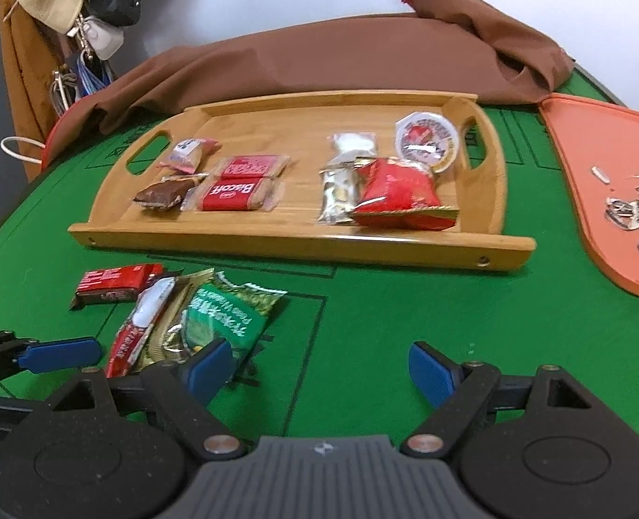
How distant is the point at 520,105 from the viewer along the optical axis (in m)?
0.374

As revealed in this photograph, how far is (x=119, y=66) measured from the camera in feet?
3.383

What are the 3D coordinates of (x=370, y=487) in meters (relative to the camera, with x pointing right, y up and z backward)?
(0.008, -0.036, -0.046)

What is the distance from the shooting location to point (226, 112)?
0.423 metres

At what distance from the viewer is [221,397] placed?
0.575 feet

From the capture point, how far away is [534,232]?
8.75 inches

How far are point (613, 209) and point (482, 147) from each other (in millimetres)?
145

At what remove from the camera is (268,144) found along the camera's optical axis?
1.123 feet

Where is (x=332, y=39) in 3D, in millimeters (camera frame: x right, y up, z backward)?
(18, 319, -434)

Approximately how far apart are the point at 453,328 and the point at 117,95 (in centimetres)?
57.0

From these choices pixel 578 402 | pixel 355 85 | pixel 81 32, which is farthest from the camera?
pixel 81 32

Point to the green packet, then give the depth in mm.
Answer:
(221, 317), 187 mm

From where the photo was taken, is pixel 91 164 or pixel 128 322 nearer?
pixel 128 322

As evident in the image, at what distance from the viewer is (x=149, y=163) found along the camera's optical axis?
0.394m

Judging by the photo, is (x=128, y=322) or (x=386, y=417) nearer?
(x=386, y=417)

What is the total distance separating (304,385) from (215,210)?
0.164 m

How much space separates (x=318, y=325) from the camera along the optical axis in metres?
0.199

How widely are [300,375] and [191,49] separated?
1.734ft
